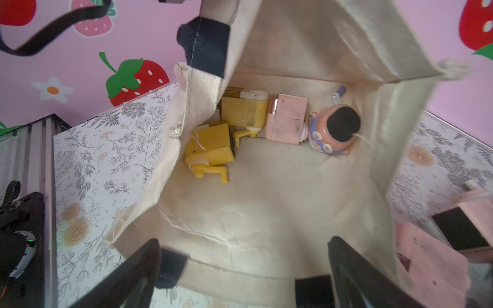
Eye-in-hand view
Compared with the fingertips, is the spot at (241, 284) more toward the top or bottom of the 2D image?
bottom

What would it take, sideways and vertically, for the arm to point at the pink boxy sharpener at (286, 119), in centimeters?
6.9 to the right, 0.4 up

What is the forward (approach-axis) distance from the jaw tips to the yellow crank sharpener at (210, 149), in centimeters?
19.5

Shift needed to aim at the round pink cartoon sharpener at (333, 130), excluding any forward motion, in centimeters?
12.7 to the right, 0.2 up

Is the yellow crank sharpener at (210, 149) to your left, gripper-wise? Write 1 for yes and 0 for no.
1

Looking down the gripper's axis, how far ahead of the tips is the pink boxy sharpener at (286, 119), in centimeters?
21.6

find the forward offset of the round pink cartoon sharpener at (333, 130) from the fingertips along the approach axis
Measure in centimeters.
17.4

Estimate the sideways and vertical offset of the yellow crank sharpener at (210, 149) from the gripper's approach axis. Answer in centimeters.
5.7 to the left, 3.6 down

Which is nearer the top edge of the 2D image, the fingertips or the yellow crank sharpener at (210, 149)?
the yellow crank sharpener at (210, 149)

